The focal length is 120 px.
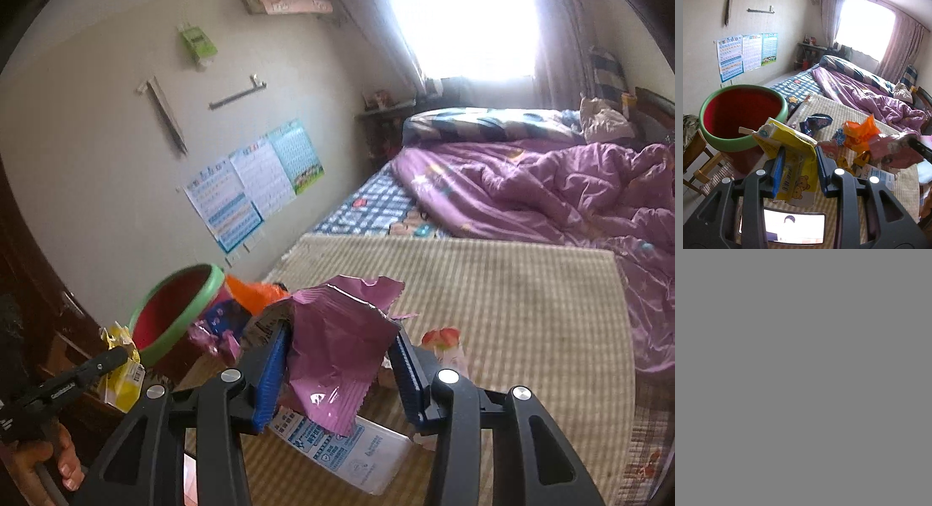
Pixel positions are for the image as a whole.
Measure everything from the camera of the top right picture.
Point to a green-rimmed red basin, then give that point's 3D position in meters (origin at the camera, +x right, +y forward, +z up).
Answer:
(707,132), at (-0.207, 0.181, -0.019)

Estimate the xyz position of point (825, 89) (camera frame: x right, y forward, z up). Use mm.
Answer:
(188, 1192, 362)

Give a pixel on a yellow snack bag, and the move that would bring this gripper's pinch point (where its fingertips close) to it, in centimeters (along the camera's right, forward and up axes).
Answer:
(789, 139), offset (-0.9, -1.8, 1.5)

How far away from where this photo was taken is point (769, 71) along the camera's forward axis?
1.936 m

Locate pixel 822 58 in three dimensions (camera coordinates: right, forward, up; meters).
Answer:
(0.251, 1.612, 1.021)

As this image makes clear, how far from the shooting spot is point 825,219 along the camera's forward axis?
16.9cm

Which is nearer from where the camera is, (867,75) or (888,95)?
(888,95)

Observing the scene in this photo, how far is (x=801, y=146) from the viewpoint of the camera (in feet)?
0.377

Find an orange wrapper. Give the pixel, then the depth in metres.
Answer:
[860,132], 0.231 metres

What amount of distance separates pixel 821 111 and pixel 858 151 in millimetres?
191

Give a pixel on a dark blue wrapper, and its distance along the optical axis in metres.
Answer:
(816, 122), 0.300 metres

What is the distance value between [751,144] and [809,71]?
1.542m

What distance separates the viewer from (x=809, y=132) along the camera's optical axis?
0.872ft

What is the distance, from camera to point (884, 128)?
41.4 cm

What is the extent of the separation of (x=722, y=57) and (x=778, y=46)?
45.10 inches

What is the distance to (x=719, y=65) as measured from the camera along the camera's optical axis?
0.987 meters

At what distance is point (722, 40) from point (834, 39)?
230.9 centimetres

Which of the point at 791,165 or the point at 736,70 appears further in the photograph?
the point at 736,70

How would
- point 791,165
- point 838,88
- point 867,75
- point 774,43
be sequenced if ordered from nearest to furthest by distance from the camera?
point 791,165
point 838,88
point 867,75
point 774,43

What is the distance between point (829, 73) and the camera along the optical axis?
1503mm

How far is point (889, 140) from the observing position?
7.12 inches
